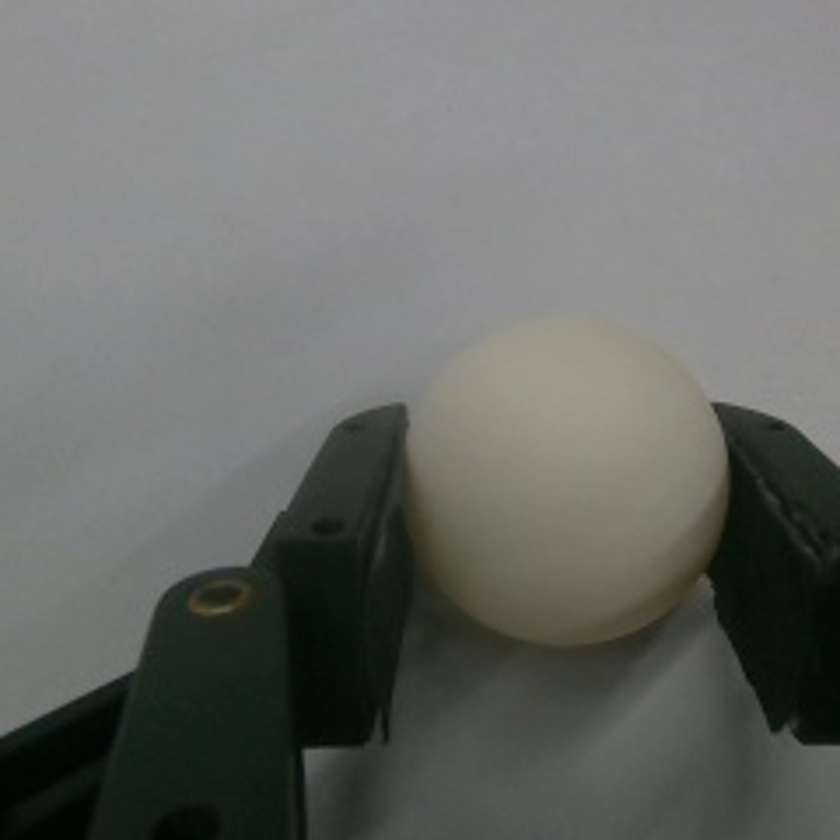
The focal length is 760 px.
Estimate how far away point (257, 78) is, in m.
0.160
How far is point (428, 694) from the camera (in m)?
0.099
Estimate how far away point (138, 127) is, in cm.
14.9
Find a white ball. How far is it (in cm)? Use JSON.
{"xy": [568, 474], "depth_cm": 6.7}
